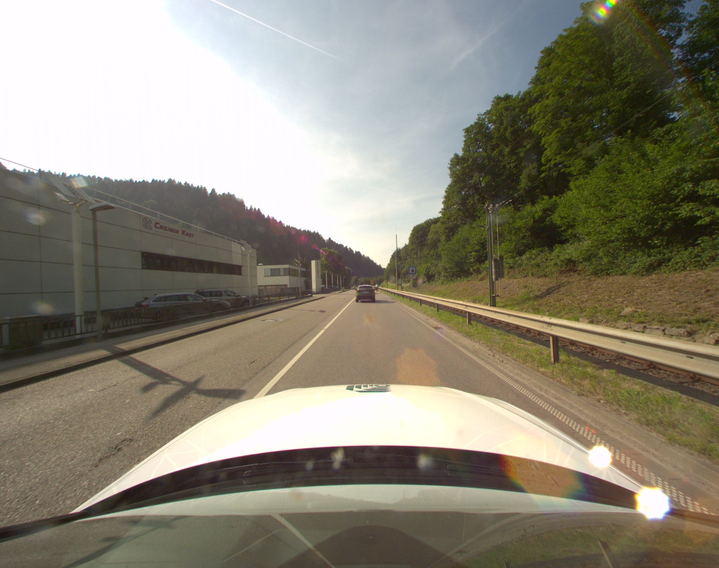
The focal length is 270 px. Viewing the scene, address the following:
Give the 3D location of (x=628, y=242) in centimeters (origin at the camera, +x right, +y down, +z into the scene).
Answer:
(1409, -212, 1438)

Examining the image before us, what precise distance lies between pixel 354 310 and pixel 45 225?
15.8 metres

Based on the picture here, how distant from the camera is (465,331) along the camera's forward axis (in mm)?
7735

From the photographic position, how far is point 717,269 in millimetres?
10646

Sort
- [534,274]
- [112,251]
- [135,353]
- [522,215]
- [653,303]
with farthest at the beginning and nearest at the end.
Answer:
[522,215] → [534,274] → [112,251] → [653,303] → [135,353]

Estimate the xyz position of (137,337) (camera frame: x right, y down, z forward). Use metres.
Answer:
(-6.82, 1.62, 8.07)

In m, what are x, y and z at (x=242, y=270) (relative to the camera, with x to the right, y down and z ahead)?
(-15.48, -1.54, 34.13)

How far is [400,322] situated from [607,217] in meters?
14.4

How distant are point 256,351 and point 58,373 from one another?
3.27 m

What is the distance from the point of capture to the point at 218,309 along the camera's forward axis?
1385 cm

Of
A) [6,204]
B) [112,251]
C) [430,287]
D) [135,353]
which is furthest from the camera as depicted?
[430,287]

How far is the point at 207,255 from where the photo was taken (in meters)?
26.4

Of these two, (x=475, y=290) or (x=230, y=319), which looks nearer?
(x=230, y=319)

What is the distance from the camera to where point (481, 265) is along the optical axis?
35.1 metres

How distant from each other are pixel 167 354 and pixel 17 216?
13249 millimetres

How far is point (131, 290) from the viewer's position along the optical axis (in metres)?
18.1

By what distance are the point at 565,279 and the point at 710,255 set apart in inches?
305

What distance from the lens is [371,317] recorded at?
12.5 meters

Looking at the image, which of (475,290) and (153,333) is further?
(475,290)

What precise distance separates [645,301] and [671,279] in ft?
4.87

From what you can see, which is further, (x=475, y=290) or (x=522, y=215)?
(x=475, y=290)

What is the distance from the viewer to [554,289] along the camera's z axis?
57.8ft

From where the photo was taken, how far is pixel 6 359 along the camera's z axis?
18.3ft
